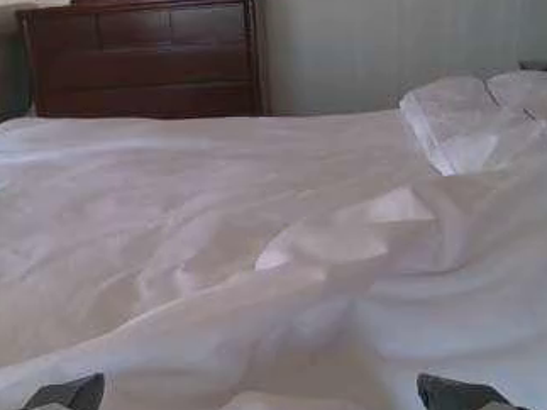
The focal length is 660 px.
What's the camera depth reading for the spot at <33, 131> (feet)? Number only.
5.3
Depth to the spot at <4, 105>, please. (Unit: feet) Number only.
11.1
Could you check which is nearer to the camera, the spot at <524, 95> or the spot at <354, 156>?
spot at <354, 156>
